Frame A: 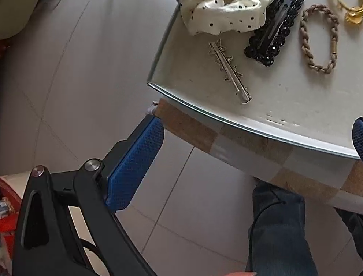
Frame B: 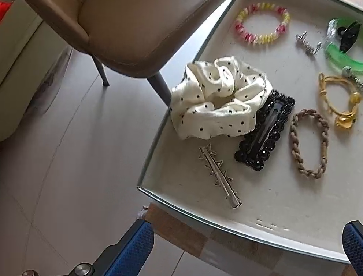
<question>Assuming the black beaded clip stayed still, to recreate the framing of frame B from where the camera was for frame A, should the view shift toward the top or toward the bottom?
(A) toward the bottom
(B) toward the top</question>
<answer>(B)</answer>
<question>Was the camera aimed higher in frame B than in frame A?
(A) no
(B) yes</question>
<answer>(B)</answer>
